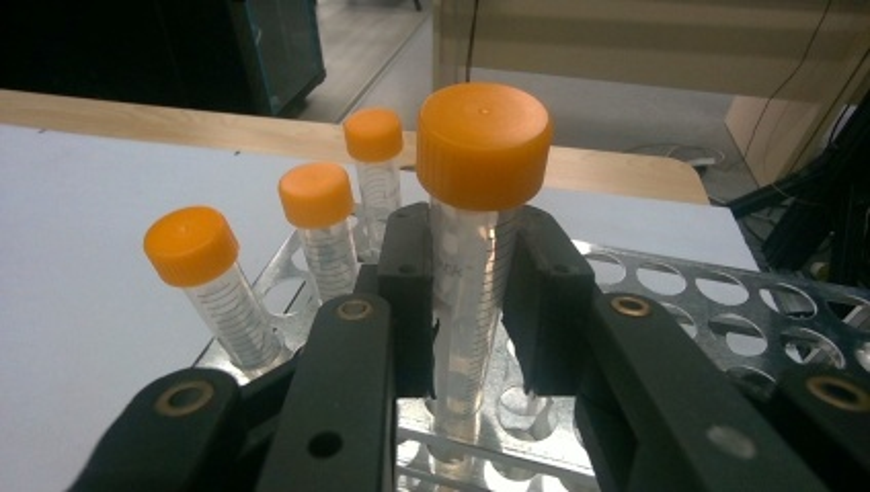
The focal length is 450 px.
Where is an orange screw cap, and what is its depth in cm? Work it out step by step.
Pixel: (314, 191)
Edge pixels: (284, 203), (349, 187)
Apparent size = sqrt((349 - 284)**2 + (203 - 187)**2) = 67 px
True size ~ 1.9 cm
Distance from the camera = focal length * true size / apparent size = 450 * 1.9 / 67 = 12.8 cm
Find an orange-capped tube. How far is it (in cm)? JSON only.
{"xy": [191, 244], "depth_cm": 11.2}
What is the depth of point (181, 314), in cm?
25.6
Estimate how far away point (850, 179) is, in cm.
101.2
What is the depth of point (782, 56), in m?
1.20
